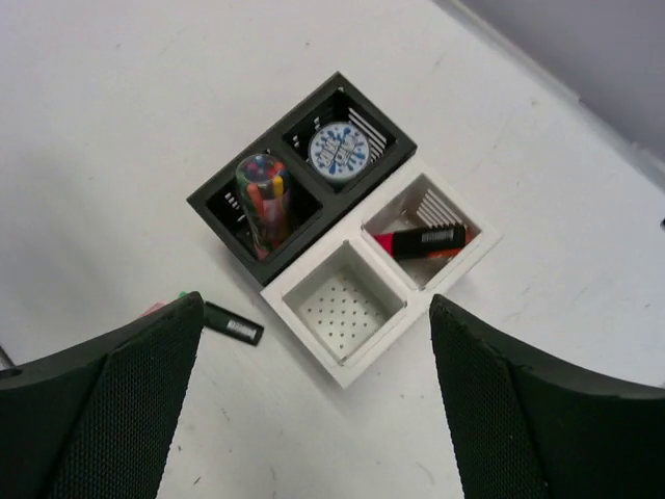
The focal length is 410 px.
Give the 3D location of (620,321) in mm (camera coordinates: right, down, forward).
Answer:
(324, 74, 452)

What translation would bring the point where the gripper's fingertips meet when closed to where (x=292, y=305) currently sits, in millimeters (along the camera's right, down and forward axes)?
(-33, 32, 249)

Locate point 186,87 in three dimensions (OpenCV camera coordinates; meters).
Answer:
(-0.194, -0.222, 0.535)

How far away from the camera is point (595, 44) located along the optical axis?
1.503ft

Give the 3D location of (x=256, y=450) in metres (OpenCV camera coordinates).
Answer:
(-0.084, 0.213, 0.441)

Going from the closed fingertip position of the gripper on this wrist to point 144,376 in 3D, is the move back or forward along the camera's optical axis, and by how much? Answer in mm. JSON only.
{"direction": "back", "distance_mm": 47}

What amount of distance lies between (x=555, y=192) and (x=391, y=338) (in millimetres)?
303

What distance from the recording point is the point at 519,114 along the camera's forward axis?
1.674ft

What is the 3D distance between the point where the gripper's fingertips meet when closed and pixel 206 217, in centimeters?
24.2

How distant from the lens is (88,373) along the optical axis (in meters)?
0.079

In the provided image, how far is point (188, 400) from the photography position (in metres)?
0.454

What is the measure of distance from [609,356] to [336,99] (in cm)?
40.4

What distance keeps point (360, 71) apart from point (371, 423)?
434 millimetres

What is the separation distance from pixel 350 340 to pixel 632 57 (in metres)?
0.434

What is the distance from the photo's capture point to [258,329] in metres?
0.457

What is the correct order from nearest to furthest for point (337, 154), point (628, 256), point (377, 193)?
point (377, 193) < point (337, 154) < point (628, 256)

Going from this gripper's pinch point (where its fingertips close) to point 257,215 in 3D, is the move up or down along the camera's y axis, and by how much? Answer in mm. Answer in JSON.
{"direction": "up", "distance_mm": 53}

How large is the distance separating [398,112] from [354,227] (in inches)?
9.25

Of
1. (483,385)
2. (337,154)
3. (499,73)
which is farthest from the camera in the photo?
(499,73)

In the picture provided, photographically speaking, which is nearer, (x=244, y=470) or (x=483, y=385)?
(x=483, y=385)

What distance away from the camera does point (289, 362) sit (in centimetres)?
46.0

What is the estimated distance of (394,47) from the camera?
537mm

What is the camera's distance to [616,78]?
46.8cm

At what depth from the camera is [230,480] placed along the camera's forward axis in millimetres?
436

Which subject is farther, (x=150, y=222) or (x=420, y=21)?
(x=420, y=21)

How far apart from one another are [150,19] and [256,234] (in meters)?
0.393

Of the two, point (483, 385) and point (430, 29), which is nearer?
point (483, 385)
